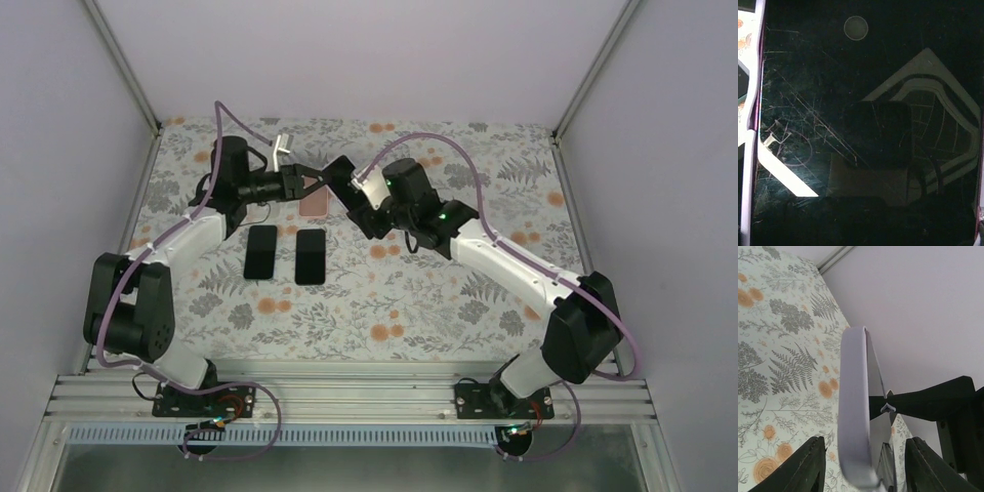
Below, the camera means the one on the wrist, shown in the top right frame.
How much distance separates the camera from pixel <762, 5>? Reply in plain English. In this image, the depth of pixel <762, 5> is roughly 8.9 cm.
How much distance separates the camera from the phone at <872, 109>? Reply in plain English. In this image, the depth of the phone at <872, 109> is roughly 8.8 cm.
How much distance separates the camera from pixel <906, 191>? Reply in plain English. In this image, the depth of pixel <906, 191> is roughly 8.6 cm.
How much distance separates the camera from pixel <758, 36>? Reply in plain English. In this image, the depth of pixel <758, 36> is roughly 8.8 cm.
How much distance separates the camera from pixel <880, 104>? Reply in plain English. In this image, the depth of pixel <880, 104> is roughly 8.8 cm.
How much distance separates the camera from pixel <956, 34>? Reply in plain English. In this image, the depth of pixel <956, 34> is roughly 9.0 cm.
